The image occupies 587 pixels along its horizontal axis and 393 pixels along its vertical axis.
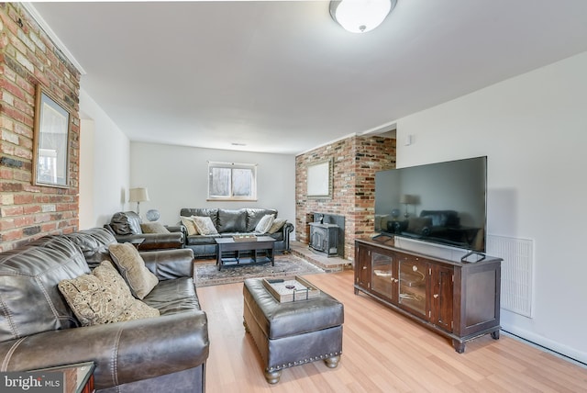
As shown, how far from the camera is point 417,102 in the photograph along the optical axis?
2.96 meters

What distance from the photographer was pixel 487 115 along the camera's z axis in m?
2.58

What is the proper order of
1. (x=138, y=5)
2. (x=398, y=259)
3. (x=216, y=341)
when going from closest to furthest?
(x=138, y=5) < (x=216, y=341) < (x=398, y=259)

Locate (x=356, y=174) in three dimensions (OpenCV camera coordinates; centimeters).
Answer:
(105, -36, 434)

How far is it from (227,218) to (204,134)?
6.24 ft

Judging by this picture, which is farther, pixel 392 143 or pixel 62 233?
pixel 392 143

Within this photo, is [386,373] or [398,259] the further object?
[398,259]

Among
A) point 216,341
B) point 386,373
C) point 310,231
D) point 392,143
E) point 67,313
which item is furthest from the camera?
point 310,231

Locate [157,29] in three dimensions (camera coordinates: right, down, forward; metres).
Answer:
(-0.90, -1.10, 1.71)

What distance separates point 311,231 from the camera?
5465mm

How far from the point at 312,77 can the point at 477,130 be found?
180 cm

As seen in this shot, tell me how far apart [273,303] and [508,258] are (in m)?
2.22

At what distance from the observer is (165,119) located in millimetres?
3793

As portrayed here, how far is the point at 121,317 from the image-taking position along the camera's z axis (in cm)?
136

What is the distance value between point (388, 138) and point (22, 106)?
449cm

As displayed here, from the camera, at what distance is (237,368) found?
185 cm

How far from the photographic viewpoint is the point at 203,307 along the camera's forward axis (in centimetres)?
286

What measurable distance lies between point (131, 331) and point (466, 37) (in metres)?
2.57

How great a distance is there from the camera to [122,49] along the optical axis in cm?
196

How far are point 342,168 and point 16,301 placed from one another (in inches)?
169

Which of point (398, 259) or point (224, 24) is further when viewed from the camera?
point (398, 259)

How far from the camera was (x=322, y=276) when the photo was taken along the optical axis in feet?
13.1

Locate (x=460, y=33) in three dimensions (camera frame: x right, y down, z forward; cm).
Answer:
(111, -107, 171)
